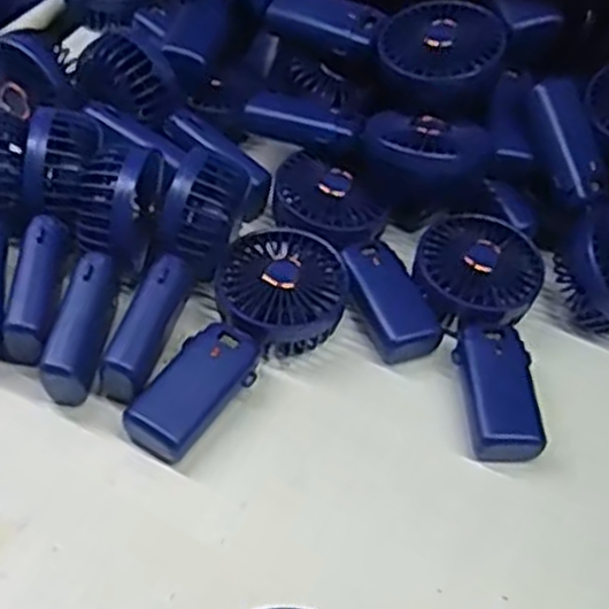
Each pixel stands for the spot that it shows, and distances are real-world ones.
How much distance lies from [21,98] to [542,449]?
46.2 cm

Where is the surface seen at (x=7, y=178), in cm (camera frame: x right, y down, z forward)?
(-20.1, -8.5, 58.7)

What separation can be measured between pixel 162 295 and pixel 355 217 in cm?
16.6

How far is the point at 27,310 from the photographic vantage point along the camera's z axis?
0.524 m

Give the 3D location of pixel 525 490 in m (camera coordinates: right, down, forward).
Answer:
(0.136, 0.114, 0.525)

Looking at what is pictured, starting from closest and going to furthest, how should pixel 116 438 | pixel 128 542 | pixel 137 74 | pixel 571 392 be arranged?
pixel 128 542 → pixel 116 438 → pixel 571 392 → pixel 137 74

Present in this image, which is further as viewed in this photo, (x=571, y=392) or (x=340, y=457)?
(x=571, y=392)

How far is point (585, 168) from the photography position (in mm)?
618

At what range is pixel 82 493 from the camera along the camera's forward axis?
49.0 cm

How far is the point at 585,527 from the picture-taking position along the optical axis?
1.679 feet

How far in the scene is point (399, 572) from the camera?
47.4 cm

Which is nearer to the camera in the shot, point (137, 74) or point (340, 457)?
point (340, 457)

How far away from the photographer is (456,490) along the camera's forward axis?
1.698 feet

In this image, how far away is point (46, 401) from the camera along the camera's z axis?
1.742 feet

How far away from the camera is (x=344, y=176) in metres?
0.645

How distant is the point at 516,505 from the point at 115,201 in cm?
31.1

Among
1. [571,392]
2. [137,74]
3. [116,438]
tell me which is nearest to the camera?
[116,438]

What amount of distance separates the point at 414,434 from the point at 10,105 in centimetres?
40.0

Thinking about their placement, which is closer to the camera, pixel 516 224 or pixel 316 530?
pixel 316 530

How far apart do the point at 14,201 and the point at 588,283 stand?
1.294ft

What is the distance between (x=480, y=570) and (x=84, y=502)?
0.759 feet

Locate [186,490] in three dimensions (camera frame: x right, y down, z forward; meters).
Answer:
(-0.070, 0.110, 0.500)

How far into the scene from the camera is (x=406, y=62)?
63.1 cm
